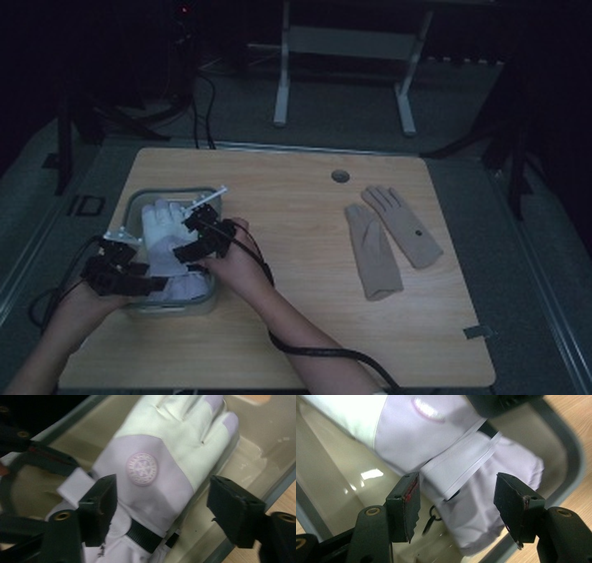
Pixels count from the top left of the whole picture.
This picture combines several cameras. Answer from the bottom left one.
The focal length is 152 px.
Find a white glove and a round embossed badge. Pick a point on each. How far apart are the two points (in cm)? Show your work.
White glove: at (164, 461), depth ≈ 14.2 cm
Round embossed badge: at (141, 468), depth ≈ 13.5 cm
Offset across the image ≈ 2.3 cm
Depth offset = 14.2 − 13.5 = 0.7 cm
Total distance = √(offset across the image² + depth offset²) = √(2.3² + 0.7²) = 2.4 cm
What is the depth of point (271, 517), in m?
0.063
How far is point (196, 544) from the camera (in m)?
0.168
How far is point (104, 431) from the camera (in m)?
0.201
